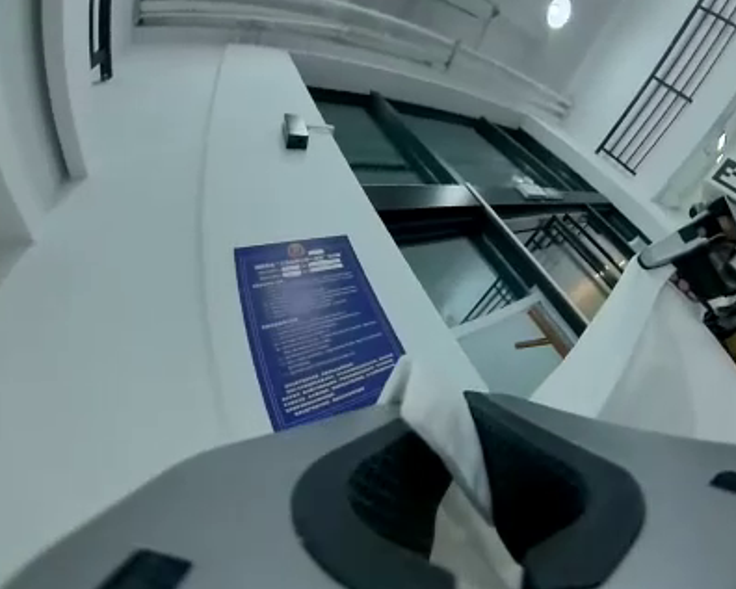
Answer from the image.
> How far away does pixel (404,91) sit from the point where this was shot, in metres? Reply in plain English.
Looking through the camera, pixel (404,91) is about 2.68 m away.
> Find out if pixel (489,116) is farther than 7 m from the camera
nope
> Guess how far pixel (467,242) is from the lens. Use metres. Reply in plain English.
Pixel (467,242) sits 1.66 m from the camera.
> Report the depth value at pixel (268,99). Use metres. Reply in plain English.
The depth of pixel (268,99) is 1.28 m.
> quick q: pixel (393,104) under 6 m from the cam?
yep
